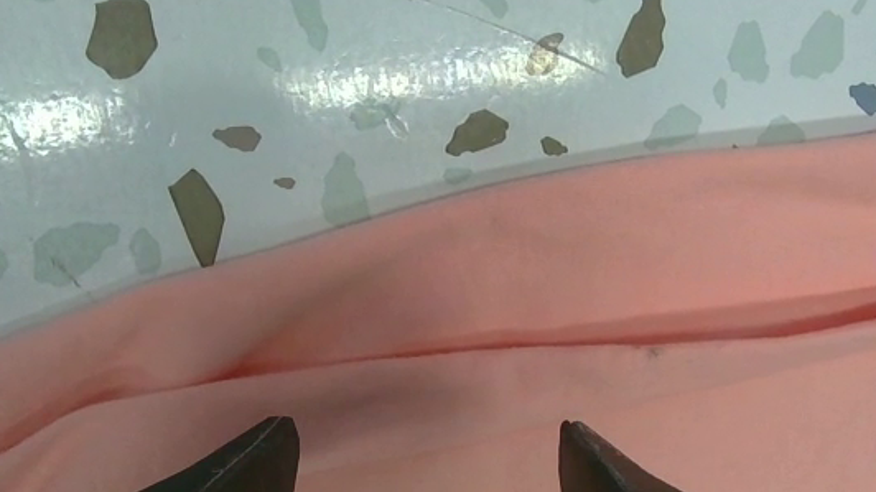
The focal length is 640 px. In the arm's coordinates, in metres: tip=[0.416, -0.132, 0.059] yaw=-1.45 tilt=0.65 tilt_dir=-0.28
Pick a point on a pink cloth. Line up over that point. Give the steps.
Pink cloth: at (753, 316)
Going straight down, the gripper lands at: (388, 371)
Gap right in the image: about 0.131 m
Gap up in the image: about 0.008 m
Image right, in the arm's axes = (cos(yaw), sin(yaw)) = (cos(-1.45), sin(-1.45)) = (0.121, -0.993)
Image up, in the arm's axes = (-sin(yaw), cos(yaw)) = (0.993, 0.121)
Move = gap right * image right + gap up * image up = 0.131 * (0.121, -0.993) + 0.008 * (0.993, 0.121) = (0.024, -0.129) m
New position = tip + move = (0.416, -0.132) + (0.024, -0.129) = (0.440, -0.261) m
Length of the move = sqrt(0.024^2 + (-0.129)^2) = 0.131 m
Already lined up (within 0.02 m)? 0.131 >= 0.02, so no
